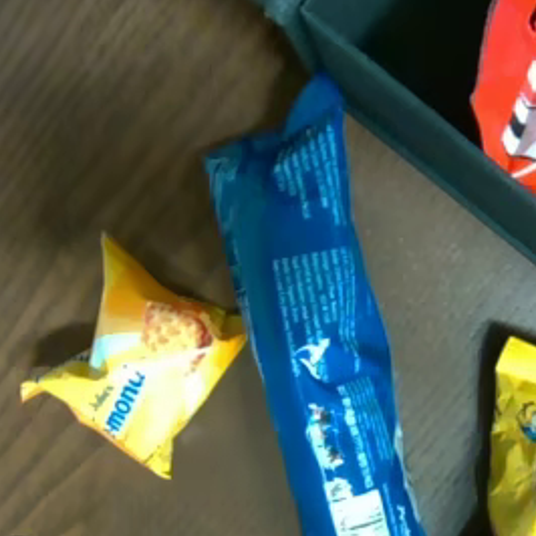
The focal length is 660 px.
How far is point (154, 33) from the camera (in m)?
0.238
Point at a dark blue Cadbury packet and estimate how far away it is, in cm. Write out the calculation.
Location: (279, 174)
Endpoints: (263, 374), (387, 347)
Span in the image = √((387 - 263)² + (374 - 347)²) = 127 px
Actual span ≈ 4.4 cm
Depth = focal length · actual span / span in the image = 660 · 4.4 / 127 = 22.9 cm
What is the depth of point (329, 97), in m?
0.210
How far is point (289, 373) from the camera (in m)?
0.209
